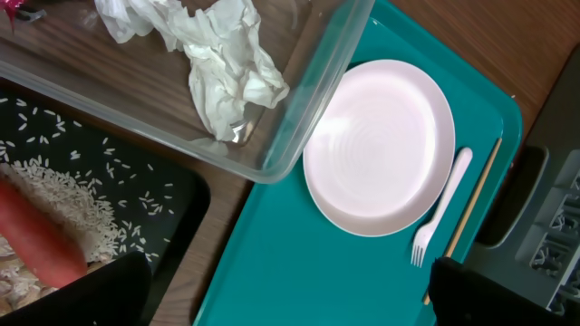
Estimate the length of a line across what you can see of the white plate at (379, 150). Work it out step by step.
Actual size ~ 18.8 cm
Opposite edges: (341, 227), (424, 74)
Apparent size = sqrt((424 - 341)**2 + (227 - 74)**2) = 174 px
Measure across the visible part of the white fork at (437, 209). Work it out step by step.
Actual size ~ 16.0 cm
Opposite edges: (412, 264), (467, 147)
Apparent size = sqrt((467 - 412)**2 + (264 - 147)**2) = 129 px
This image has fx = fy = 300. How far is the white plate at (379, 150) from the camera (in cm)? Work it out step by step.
Distance from the camera = focal length * actual size / apparent size = 300 * 18.8 / 174 = 32.4 cm
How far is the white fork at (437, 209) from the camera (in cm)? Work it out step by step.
Distance from the camera = focal length * actual size / apparent size = 300 * 16.0 / 129 = 37.2 cm
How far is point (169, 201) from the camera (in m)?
0.27
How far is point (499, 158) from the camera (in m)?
0.39
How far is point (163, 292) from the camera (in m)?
0.28
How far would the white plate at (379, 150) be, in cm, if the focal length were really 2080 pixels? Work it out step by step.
Distance from the camera = focal length * actual size / apparent size = 2080 * 18.8 / 174 = 224.7 cm
